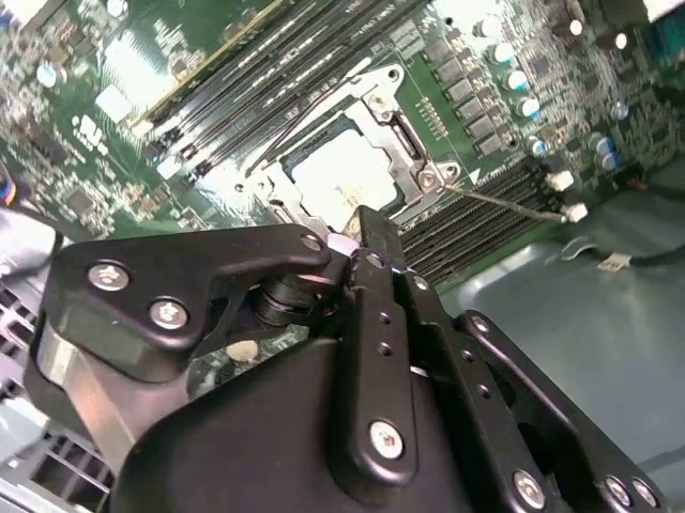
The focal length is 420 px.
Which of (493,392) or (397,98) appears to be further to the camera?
(397,98)

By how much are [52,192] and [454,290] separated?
229 millimetres

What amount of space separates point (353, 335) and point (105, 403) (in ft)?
0.142

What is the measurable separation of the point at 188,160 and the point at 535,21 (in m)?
0.176

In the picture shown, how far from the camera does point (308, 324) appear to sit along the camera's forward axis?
114 millimetres

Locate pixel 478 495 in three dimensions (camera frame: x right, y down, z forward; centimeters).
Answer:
(2.2, 3.8, 6.6)

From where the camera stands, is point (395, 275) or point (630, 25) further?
point (630, 25)

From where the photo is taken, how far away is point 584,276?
205 mm

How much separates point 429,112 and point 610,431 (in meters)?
0.153

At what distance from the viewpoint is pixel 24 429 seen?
18.6cm

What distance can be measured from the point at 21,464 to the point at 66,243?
118mm

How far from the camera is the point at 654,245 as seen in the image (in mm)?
190

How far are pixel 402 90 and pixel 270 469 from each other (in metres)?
0.185

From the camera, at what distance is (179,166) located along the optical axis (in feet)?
0.676

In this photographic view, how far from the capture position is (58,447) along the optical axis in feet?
0.765

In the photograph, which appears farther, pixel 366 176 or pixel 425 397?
pixel 366 176

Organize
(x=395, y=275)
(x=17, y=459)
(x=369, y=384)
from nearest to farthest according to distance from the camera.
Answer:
(x=369, y=384), (x=395, y=275), (x=17, y=459)

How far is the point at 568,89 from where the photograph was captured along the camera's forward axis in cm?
20.3

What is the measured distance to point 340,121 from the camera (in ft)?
0.671

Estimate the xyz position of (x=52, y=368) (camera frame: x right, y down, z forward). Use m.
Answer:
(-0.049, 0.019, 0.071)

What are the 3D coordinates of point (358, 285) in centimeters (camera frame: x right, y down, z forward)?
(0.4, 0.8, 10.4)

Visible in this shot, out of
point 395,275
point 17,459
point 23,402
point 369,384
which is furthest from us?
point 17,459

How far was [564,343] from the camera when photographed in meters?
0.184
